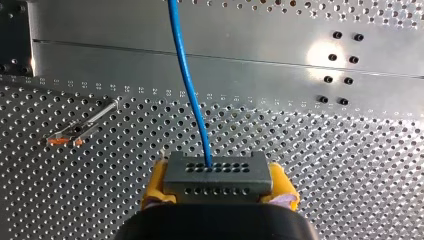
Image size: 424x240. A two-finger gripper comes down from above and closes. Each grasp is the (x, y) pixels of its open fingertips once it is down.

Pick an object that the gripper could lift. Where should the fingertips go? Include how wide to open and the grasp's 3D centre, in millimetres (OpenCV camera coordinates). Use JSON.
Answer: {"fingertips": [[46, 133], [105, 129]], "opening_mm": 62, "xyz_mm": [-142, 4, 314]}

